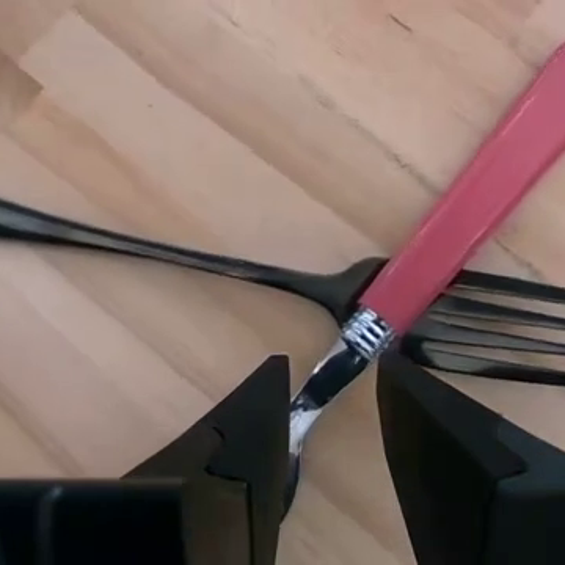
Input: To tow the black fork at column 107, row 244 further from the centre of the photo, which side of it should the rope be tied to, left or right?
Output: Left.
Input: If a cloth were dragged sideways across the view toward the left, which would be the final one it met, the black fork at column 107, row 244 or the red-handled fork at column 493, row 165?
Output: The black fork.
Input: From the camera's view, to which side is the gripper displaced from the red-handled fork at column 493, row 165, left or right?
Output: Left.
